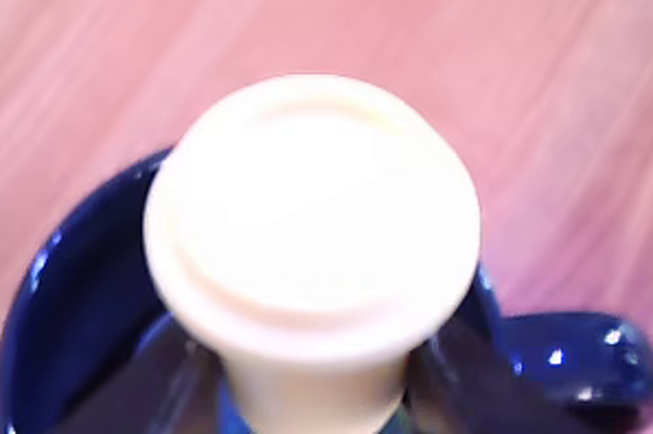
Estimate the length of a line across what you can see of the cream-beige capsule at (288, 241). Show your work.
Real size ≈ 3.4 cm
Endpoints: (162, 164), (433, 331)
Size in the image = √((433 - 162)² + (331 - 164)²) = 318 px
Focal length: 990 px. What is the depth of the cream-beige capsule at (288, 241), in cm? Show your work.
Depth = focal length · real size / size in the image = 990 · 3.4 / 318 = 10.6 cm
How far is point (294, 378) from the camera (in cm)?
10.3
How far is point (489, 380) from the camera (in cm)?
10.1
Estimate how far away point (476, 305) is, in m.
0.162
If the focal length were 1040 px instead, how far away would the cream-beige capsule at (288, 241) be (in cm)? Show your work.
Depth = focal length · real size / size in the image = 1040 · 3.4 / 318 = 11.1 cm
